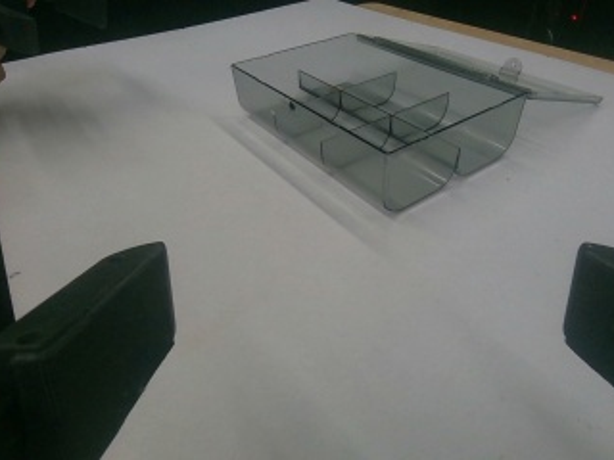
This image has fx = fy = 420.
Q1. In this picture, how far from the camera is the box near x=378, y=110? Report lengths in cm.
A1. Around 34.1 cm.

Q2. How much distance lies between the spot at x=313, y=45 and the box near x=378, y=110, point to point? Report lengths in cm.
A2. Around 8.2 cm.

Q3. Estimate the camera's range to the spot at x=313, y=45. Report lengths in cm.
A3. Around 35.7 cm.

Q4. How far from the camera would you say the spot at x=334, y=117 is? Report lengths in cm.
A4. Around 33.8 cm.

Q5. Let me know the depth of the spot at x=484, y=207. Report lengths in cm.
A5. Around 24.8 cm.

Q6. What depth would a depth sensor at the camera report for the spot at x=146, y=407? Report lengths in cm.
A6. Around 16.5 cm.

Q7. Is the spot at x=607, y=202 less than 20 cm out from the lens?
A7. No.

